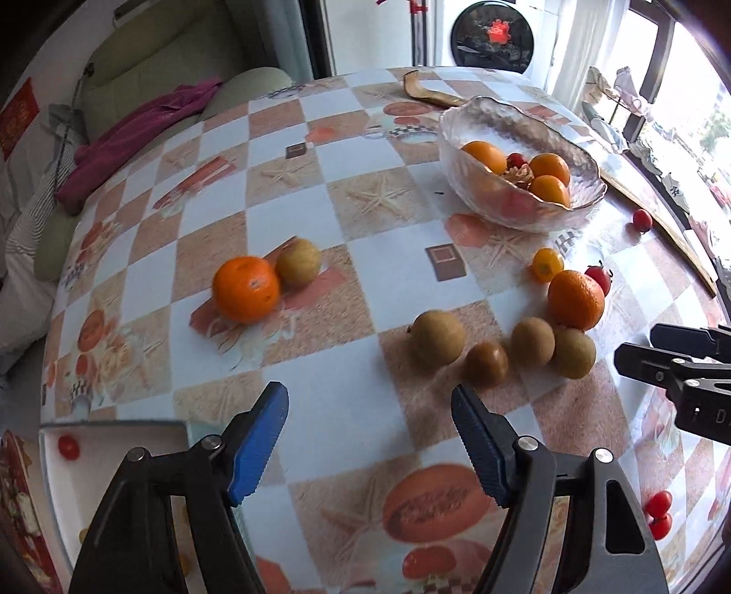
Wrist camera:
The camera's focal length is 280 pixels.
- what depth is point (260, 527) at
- Approx. 10.6 centimetres
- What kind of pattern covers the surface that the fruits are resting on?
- A checkered pattern with starfish
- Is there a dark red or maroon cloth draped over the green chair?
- Yes, a maroon cloth is draped over the green chair.
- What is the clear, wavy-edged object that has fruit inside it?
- It is a clear bowl.
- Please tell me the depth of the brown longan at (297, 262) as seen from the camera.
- Approx. 14.3 centimetres
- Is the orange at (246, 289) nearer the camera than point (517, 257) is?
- Yes
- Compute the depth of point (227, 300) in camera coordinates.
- Approx. 13.0 centimetres
